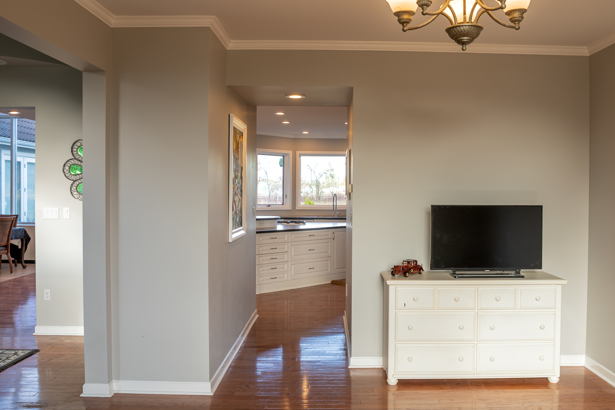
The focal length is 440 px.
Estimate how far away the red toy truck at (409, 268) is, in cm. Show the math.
Endpoints: (391, 274), (421, 266)
True span ≈ 24.7 cm
Span in the image = √((421 − 391)² + (274 − 266)²) = 31 px
Depth = focal length × true span / span in the image = 440 × 24.7 / 31 = 350.6 cm
